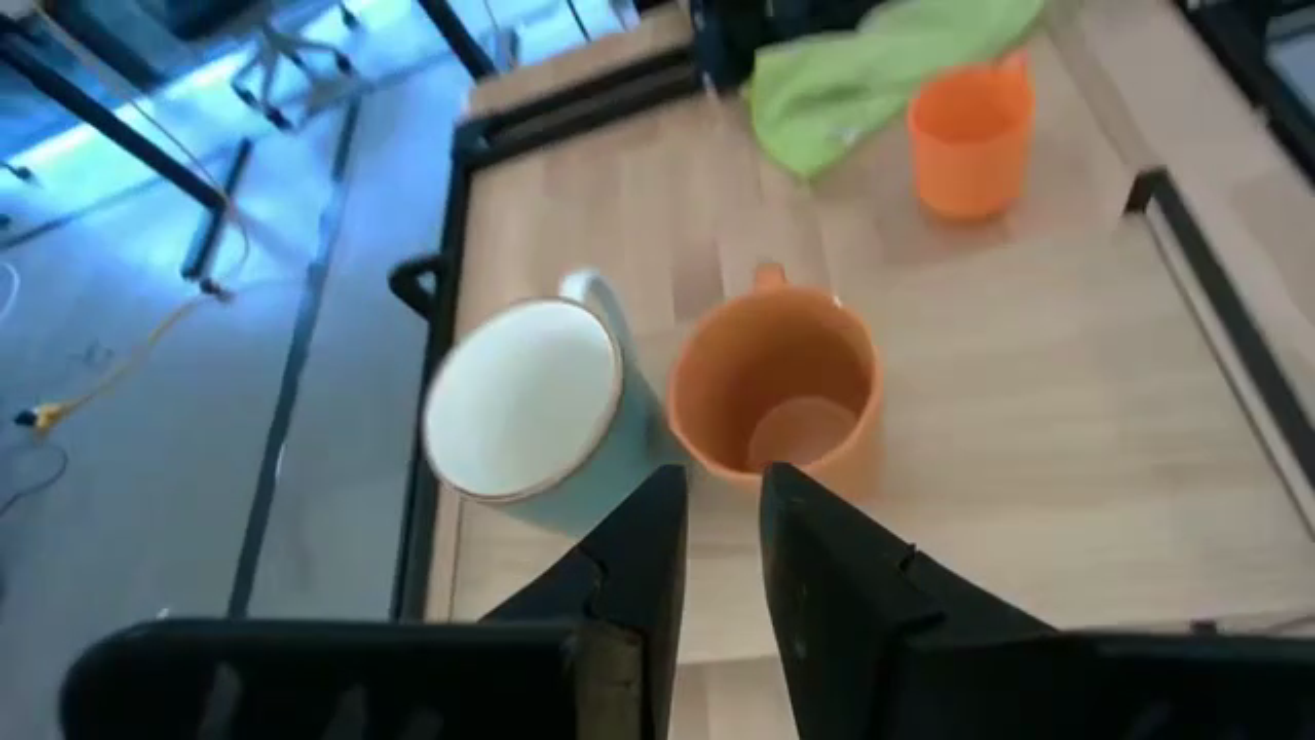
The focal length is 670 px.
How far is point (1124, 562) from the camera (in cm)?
27.8
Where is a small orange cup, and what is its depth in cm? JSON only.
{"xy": [970, 112], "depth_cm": 50.8}
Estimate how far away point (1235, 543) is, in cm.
26.8
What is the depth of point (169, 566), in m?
1.848
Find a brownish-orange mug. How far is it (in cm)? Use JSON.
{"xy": [773, 391], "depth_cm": 33.6}
